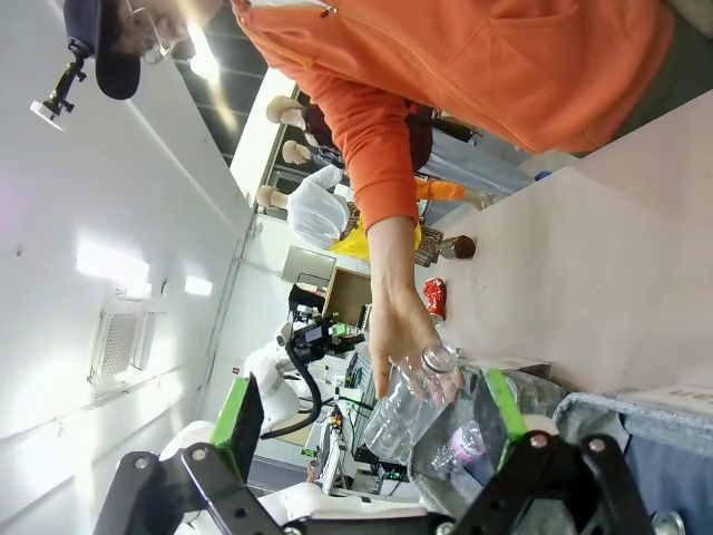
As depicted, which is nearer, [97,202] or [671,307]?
[671,307]

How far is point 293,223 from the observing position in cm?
248.0

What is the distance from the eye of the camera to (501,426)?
0.107 metres

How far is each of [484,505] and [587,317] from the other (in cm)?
44.7

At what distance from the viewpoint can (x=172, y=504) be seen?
0.089 meters

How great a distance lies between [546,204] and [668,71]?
11.97 inches

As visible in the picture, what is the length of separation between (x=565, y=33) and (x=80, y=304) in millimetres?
2632

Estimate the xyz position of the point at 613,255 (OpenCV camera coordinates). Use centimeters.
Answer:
(30.7, -2.3, 41.8)

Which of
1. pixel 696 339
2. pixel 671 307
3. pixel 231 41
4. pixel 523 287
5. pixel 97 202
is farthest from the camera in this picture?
pixel 231 41

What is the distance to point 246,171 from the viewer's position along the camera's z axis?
4.586 metres

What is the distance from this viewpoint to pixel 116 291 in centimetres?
249.7

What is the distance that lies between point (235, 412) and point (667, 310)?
39.3cm

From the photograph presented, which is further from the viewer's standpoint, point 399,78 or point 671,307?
point 399,78

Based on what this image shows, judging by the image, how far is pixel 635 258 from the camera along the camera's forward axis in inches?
14.82

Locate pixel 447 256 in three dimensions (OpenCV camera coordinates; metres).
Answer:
(0.233, -0.047, 1.035)

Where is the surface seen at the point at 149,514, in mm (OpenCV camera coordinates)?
(-51, 59, 78)

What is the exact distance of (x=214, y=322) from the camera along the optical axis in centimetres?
495.0

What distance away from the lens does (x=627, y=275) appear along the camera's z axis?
38.5 cm

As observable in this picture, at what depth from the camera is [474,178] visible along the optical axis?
2.307 metres

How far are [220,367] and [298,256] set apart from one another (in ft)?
5.721

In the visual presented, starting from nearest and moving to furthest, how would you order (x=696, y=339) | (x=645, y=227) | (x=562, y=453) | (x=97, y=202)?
1. (x=562, y=453)
2. (x=696, y=339)
3. (x=645, y=227)
4. (x=97, y=202)

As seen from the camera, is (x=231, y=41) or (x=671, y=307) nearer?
(x=671, y=307)

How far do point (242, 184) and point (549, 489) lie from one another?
489.1 cm
